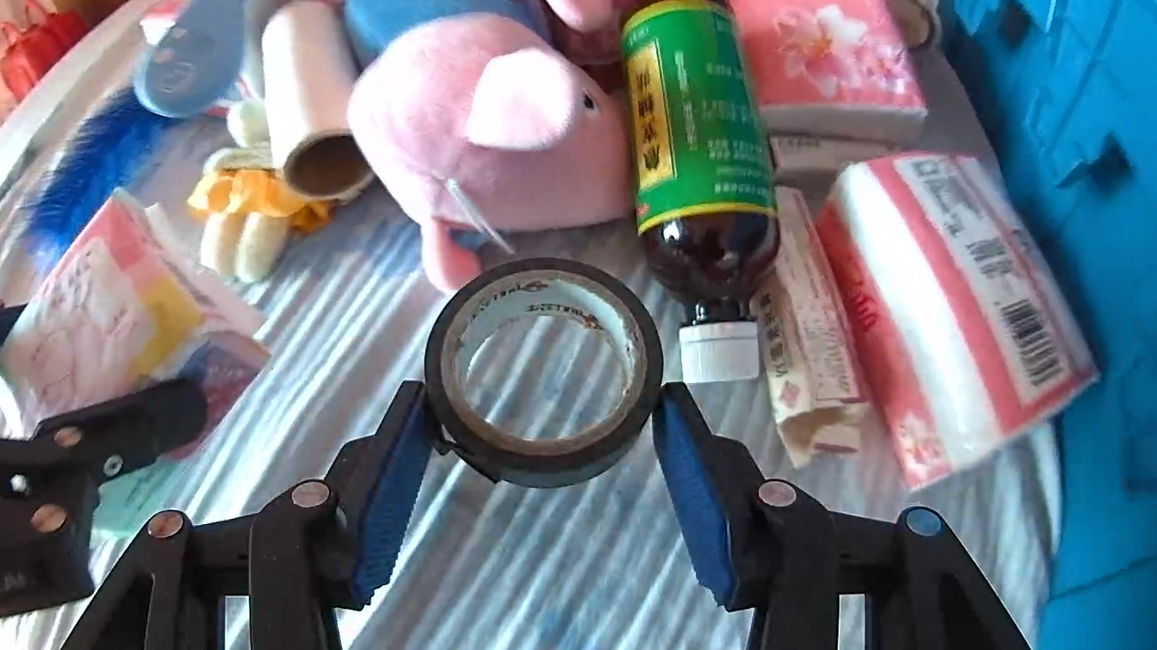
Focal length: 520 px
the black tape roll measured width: 5 centimeters
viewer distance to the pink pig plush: 18 centimeters
